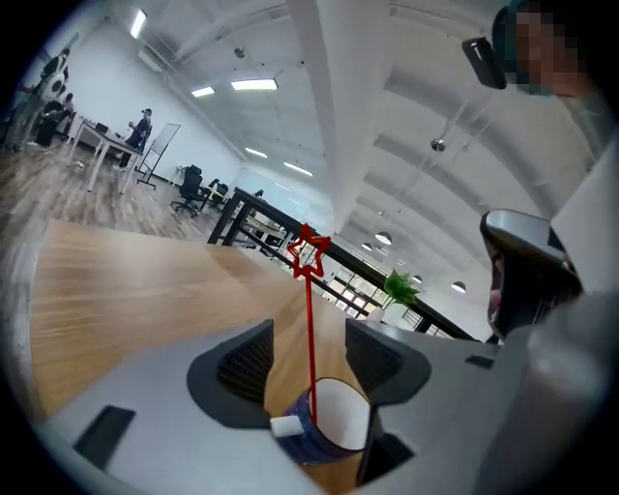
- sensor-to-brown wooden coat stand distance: Not visible
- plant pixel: [398, 287]
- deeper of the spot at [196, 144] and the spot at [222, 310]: The spot at [196, 144]
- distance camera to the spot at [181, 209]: 2.77 m
